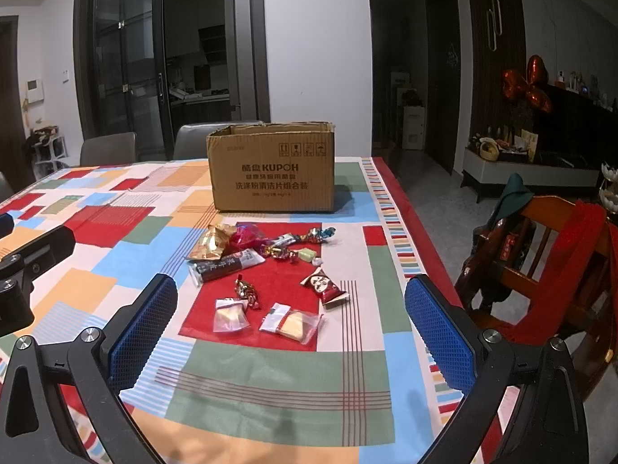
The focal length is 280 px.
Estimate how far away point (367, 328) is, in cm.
27.4
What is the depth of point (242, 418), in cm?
18.3
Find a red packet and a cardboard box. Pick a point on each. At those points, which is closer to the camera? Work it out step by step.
Red packet: pixel (323, 286), depth: about 32.1 cm
Cardboard box: pixel (272, 173), depth: about 50.0 cm
Depths: 32.1 < 50.0
Answer: red packet
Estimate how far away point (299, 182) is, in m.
0.501
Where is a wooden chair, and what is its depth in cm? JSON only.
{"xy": [517, 278], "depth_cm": 41.8}
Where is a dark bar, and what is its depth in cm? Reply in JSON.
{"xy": [224, 266], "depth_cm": 37.1}
